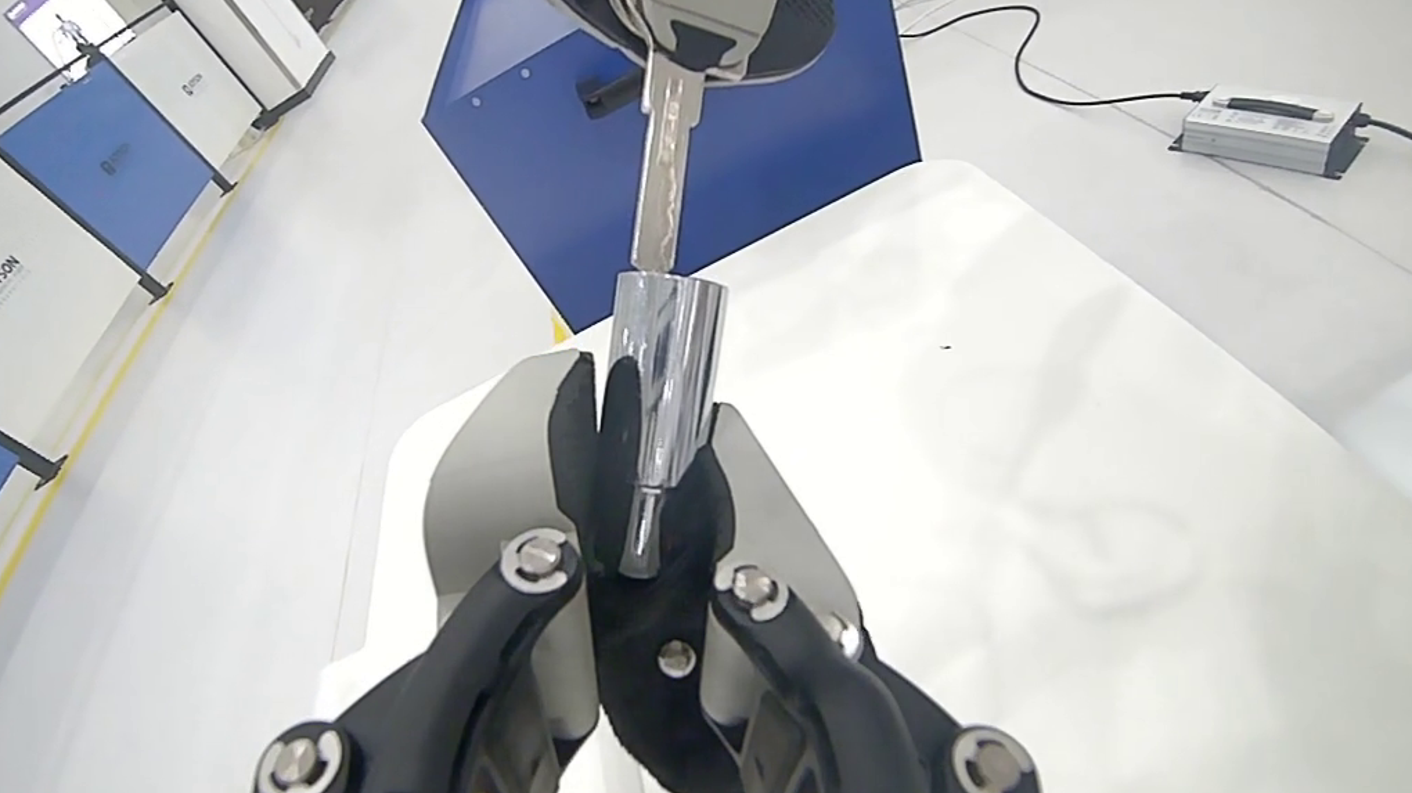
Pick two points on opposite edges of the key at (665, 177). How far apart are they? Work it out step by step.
Actual size ≈ 3.5 cm
Opposite edges: (658, 273), (675, 66)
Size in the image = √((675 - 658)² + (273 - 66)²) = 208 px
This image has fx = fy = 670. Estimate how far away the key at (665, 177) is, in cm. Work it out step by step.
Distance = focal length × actual size / size in the image = 670 × 3.5 / 208 = 11.3 cm
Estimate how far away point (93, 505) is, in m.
2.382
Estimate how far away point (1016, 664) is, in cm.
31.0
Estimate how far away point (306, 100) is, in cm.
547.5
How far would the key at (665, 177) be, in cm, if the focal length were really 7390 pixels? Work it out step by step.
Distance = focal length × actual size / size in the image = 7390 × 3.5 / 208 = 124.4 cm
